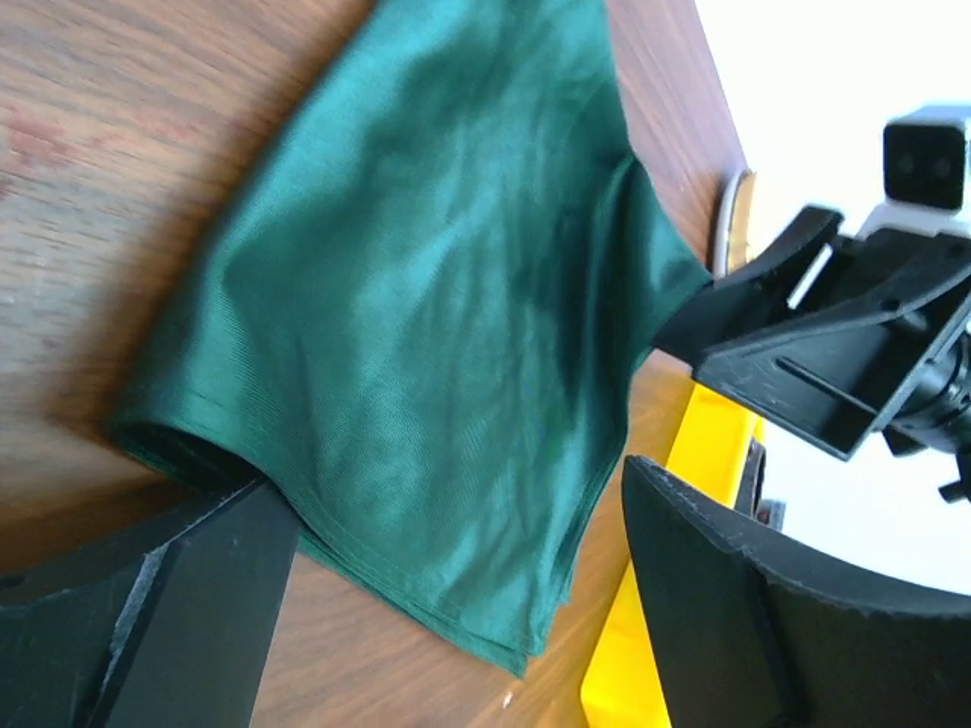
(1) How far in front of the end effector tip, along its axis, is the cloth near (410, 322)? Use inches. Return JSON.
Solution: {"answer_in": 2.3}
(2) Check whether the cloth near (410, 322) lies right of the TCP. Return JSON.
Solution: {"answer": false}
